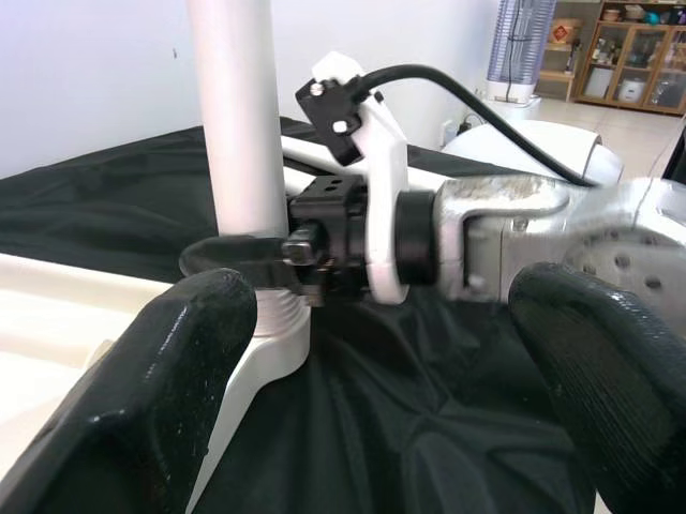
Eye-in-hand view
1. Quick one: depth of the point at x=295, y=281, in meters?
0.220 m.
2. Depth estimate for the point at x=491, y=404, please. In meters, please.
0.272 m.
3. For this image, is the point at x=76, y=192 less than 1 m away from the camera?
Yes.
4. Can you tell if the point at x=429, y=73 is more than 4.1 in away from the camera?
Yes.
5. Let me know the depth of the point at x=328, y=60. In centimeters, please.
21.1 cm.
